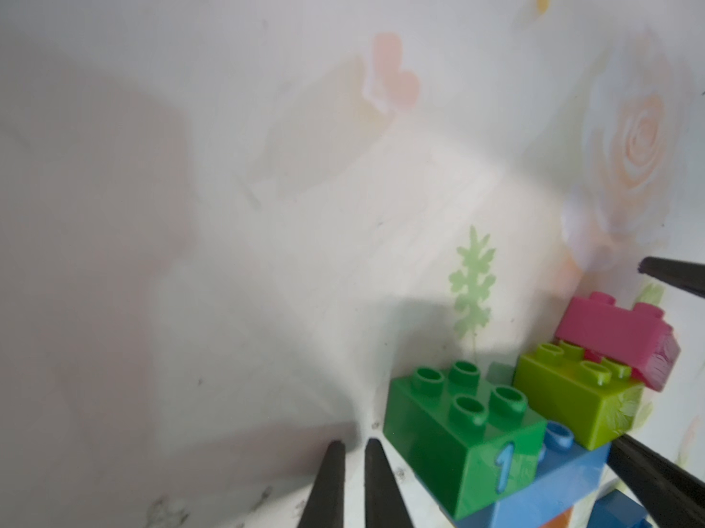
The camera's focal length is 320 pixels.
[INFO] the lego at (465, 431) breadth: 3.7 cm
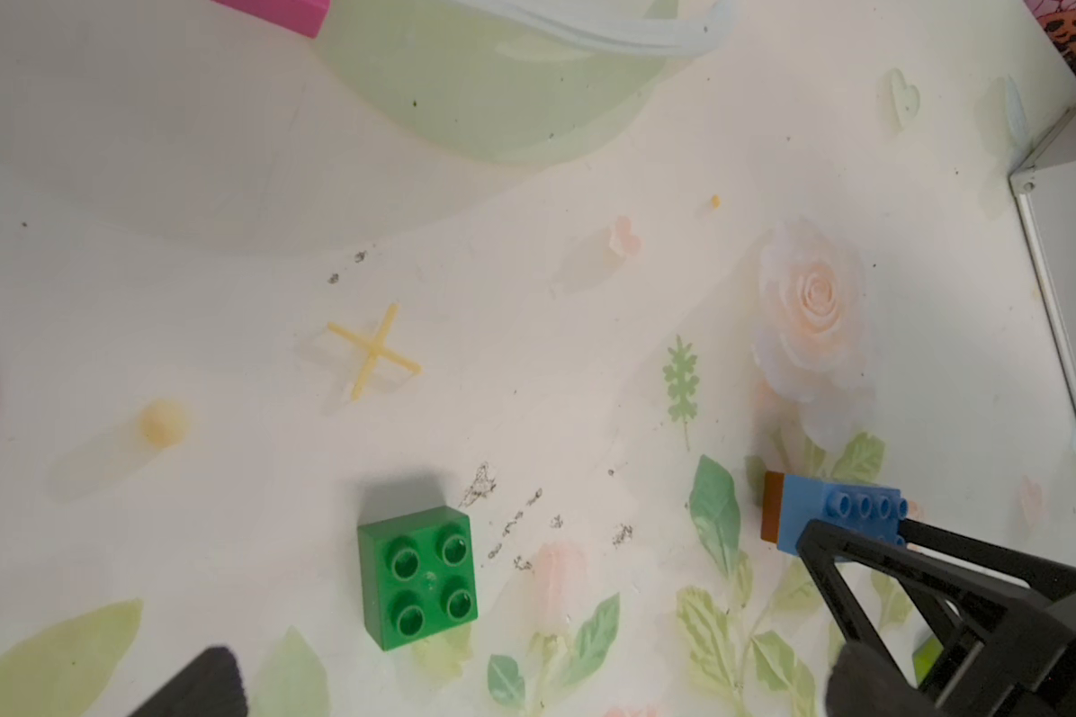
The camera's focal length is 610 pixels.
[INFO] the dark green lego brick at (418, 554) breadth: 3.4 cm
